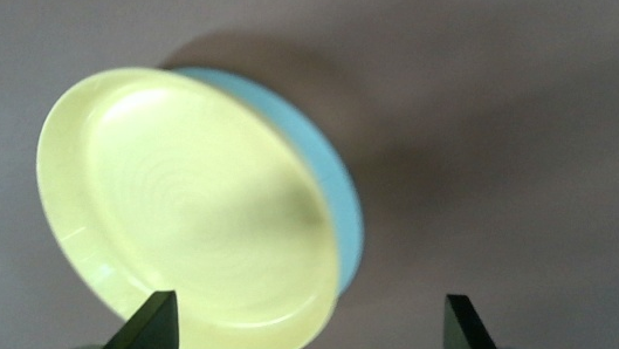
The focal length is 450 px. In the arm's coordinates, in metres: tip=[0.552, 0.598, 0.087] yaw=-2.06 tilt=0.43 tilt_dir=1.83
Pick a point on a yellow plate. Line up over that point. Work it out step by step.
Yellow plate: at (173, 191)
Going straight down, the gripper lands at: (376, 184)
Error right in the picture ≈ -0.105 m
Error up in the picture ≈ -0.004 m
Picture right, in the arm's axes = (cos(yaw), sin(yaw)) = (cos(-2.06), sin(-2.06)) = (-0.470, -0.883)
Picture up, in the arm's axes = (-sin(yaw), cos(yaw)) = (0.883, -0.470)
Move = error right × picture right + error up × picture up = -0.105 × (-0.470, -0.883) + (-0.004) × (0.883, -0.470) = (0.046, 0.095) m
Target = tip + move = (0.552, 0.598) + (0.046, 0.095) = (0.598, 0.693) m
Length of the move = √(0.046² + 0.095²) = 0.106 m
Lined up before the move (within 0.02 m)? 0.106 ≥ 0.02, so no
